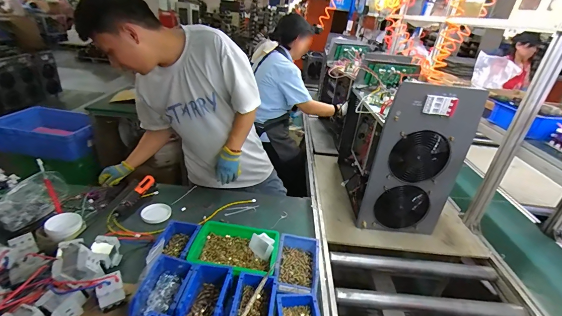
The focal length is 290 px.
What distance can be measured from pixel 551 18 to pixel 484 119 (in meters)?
0.41

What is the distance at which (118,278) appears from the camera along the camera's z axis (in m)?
0.69

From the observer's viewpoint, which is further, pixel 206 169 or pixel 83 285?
pixel 206 169

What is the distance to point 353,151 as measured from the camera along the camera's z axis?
1303 millimetres

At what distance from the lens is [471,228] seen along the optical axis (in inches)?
45.92

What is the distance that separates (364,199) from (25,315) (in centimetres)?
97.9

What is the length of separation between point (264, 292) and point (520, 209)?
1.29 metres

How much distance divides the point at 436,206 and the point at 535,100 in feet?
1.51

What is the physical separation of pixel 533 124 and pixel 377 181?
0.58m

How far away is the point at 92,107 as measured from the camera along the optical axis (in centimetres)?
186.7

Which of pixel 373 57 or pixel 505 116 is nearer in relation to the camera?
pixel 505 116

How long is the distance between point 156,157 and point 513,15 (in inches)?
80.37

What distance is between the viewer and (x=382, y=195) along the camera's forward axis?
1.05m

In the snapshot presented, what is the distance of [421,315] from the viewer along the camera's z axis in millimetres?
1501

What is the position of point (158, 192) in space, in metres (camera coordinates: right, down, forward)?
(-0.503, 0.143, 1.177)

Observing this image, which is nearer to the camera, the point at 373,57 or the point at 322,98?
the point at 373,57

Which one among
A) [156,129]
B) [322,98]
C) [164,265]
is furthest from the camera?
[322,98]

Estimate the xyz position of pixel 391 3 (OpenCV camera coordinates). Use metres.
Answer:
(0.764, -1.071, 1.994)

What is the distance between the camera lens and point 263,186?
4.354 ft

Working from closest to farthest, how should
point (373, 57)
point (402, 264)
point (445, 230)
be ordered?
point (402, 264)
point (445, 230)
point (373, 57)

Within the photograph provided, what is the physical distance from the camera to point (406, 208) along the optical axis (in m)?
1.10

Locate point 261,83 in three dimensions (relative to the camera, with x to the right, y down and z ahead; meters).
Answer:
(-0.105, -0.396, 1.522)

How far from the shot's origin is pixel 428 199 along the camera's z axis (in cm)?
106.5
